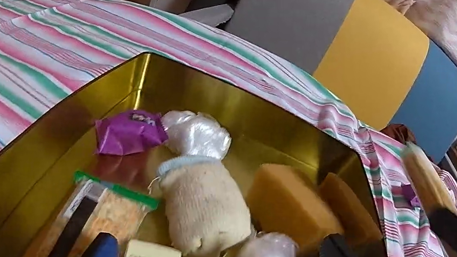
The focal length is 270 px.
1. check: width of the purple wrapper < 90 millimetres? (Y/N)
Y
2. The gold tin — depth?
290 millimetres or so.
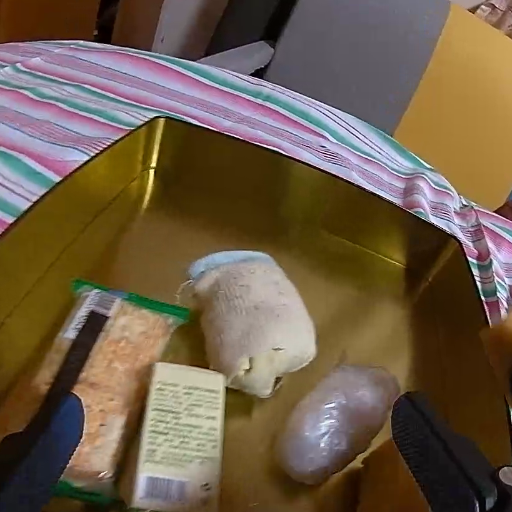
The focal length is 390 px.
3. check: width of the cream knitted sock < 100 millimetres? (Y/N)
Y
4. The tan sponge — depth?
128 millimetres or so.
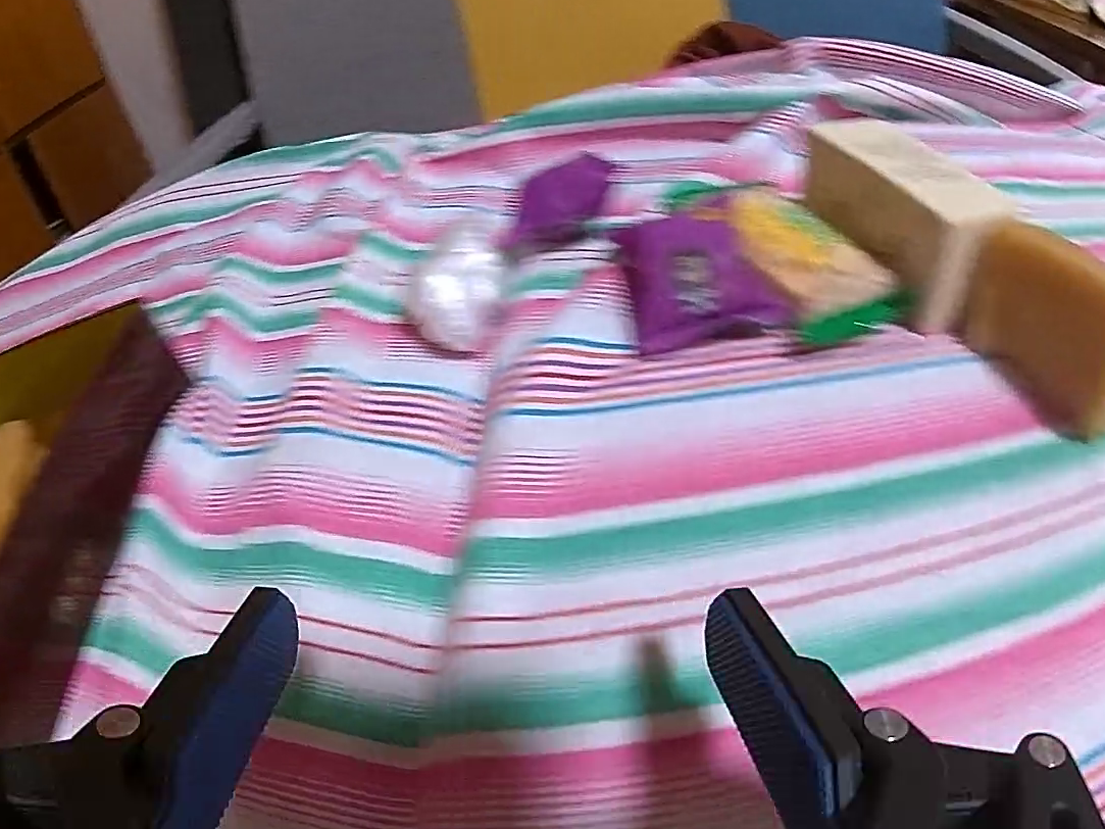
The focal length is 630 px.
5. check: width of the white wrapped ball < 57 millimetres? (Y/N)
Y
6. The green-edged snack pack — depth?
211 millimetres or so.
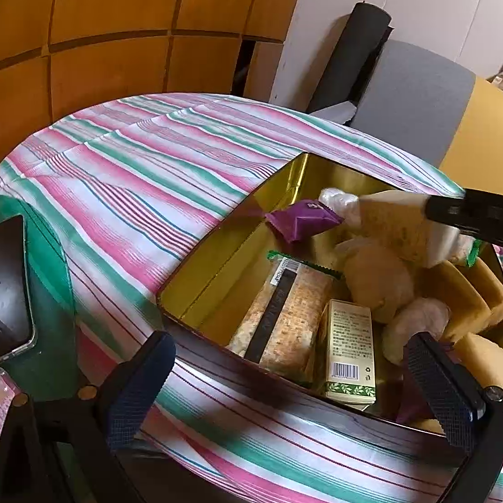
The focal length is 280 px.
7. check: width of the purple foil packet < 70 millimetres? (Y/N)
Y
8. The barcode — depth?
144 millimetres or so.
